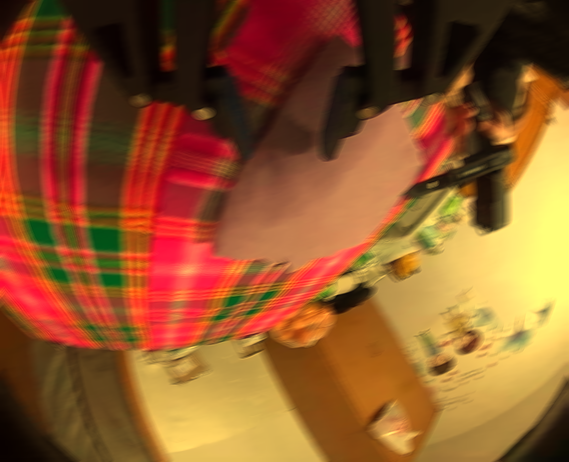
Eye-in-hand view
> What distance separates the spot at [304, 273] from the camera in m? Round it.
0.39 m
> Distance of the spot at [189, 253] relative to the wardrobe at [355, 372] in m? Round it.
1.25 m
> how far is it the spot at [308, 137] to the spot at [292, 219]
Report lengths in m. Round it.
0.06 m
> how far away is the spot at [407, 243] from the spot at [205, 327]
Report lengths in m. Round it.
1.37 m
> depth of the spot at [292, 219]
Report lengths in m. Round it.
0.17 m
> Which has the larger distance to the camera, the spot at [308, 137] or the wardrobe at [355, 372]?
the wardrobe at [355, 372]
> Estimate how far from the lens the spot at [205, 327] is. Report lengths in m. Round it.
0.41 m
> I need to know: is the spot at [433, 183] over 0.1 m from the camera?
yes
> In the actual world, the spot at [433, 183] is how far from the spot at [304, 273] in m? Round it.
0.27 m
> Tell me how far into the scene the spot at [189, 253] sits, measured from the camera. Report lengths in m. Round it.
0.21 m
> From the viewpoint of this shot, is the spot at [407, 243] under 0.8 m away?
no
